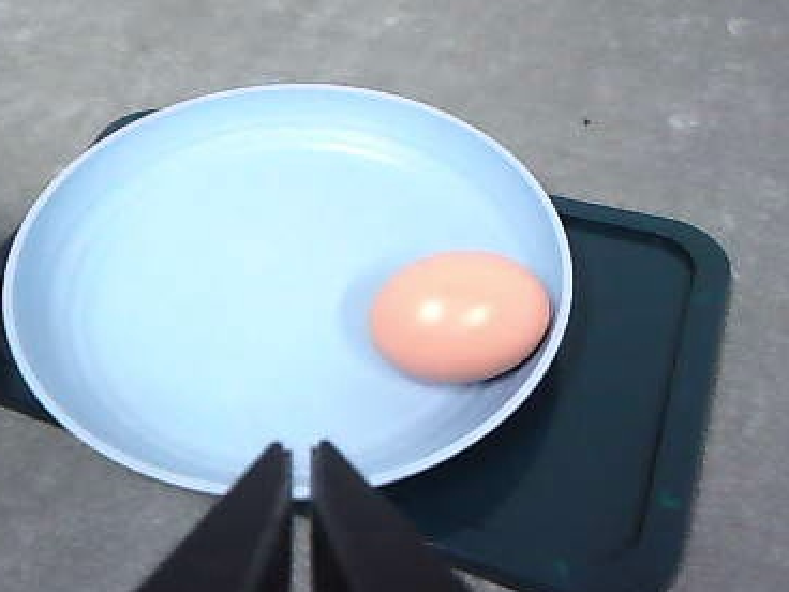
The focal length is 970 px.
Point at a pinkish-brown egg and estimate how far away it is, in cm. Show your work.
Location: (462, 314)
Endpoints: (369, 317), (549, 317)
Apparent span = 549 - 369 = 180 px
Actual span ≈ 5.7 cm
Depth = focal length × actual span / apparent span = 970 × 5.7 / 180 = 30.7 cm
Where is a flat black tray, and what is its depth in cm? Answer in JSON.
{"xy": [622, 432], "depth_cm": 31.4}
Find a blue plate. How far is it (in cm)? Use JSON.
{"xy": [213, 284], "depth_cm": 36.5}
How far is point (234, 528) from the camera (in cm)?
9.8
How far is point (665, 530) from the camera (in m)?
0.28
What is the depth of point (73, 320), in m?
0.35
